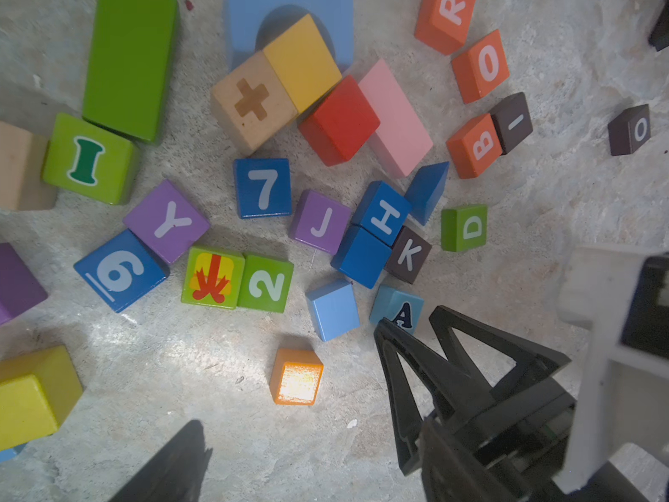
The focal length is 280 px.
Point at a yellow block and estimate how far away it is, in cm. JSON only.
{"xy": [14, 406], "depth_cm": 12.3}
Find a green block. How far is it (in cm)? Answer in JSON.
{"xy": [136, 25], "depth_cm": 12.2}
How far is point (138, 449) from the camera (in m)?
0.173
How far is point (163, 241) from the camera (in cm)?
14.2
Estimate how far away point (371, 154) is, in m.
0.187
